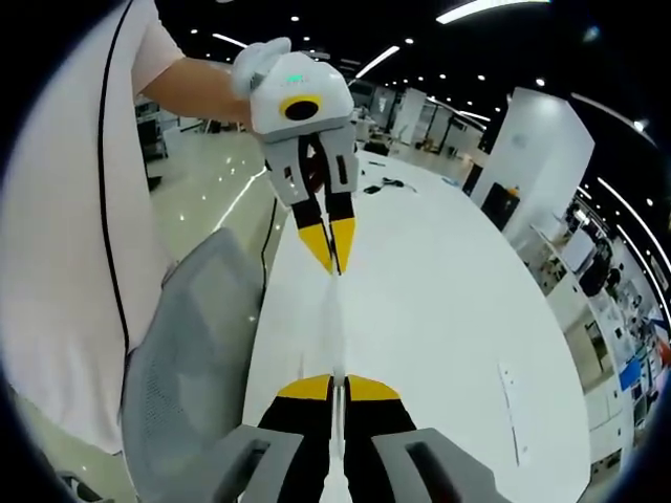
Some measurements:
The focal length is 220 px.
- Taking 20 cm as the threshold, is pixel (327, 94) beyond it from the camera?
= nope
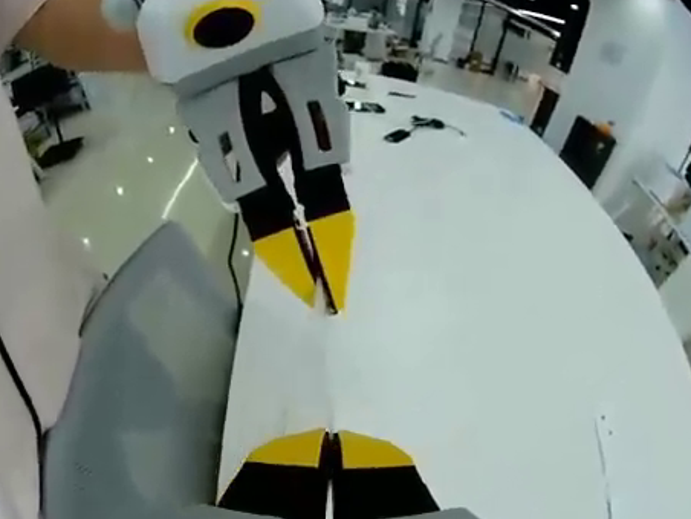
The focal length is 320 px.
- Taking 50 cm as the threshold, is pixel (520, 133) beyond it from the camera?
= yep
